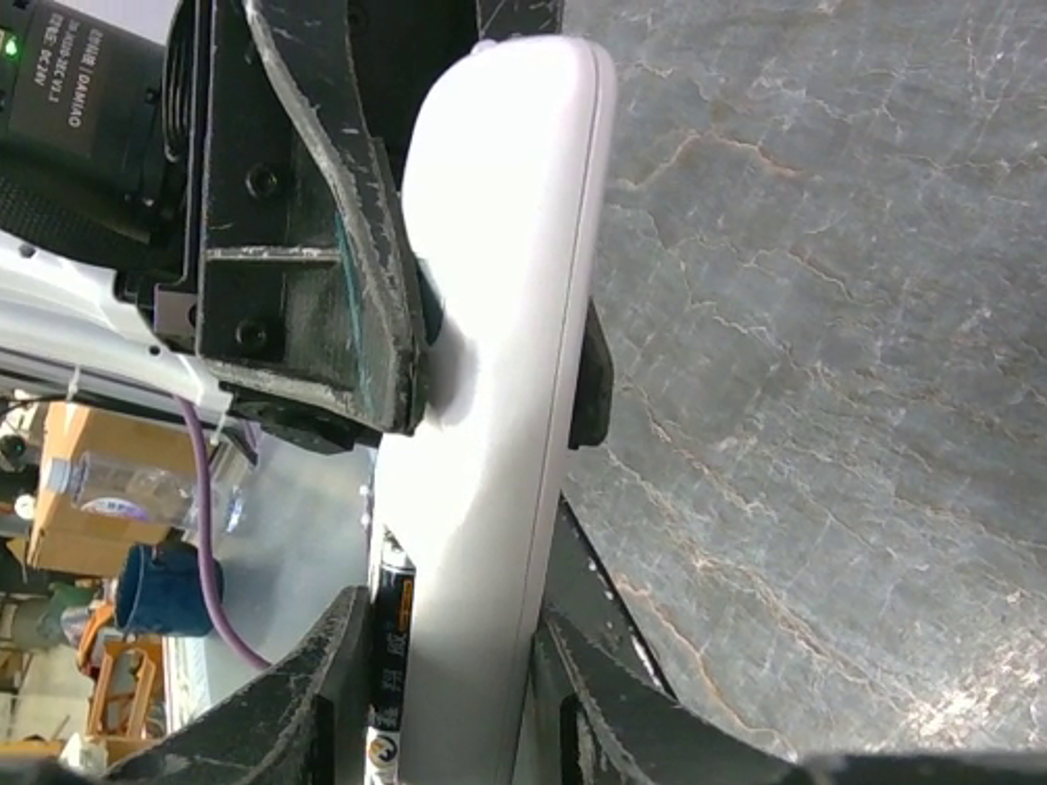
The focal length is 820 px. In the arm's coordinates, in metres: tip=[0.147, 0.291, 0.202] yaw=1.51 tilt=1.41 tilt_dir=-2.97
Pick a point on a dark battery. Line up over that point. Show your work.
Dark battery: pixel (390, 625)
Going straight down, the gripper lands at: (942, 698)
Gap right in the image ≈ 0.006 m (as if seen from straight overhead; perspective puts the point's pixel left of the landing spot)
Gap up in the image ≈ -0.008 m (as if seen from straight overhead; perspective puts the point's pixel above the landing spot)
Image right, in the arm's axes = (cos(yaw), sin(yaw)) = (cos(1.51), sin(1.51)) = (0.061, 0.998)
Image up, in the arm's axes = (-sin(yaw), cos(yaw)) = (-0.998, 0.061)
Move = gap right × image right + gap up × image up = 0.006 × (0.061, 0.998) + (-0.008) × (-0.998, 0.061) = (0.008, 0.006) m
Target = tip + move = (0.147, 0.291) + (0.008, 0.006) = (0.155, 0.297) m
Distance to move = √(0.008² + 0.006²) = 0.010 m
Already lined up (within 0.02 m)? 0.010 < 0.02, so yes
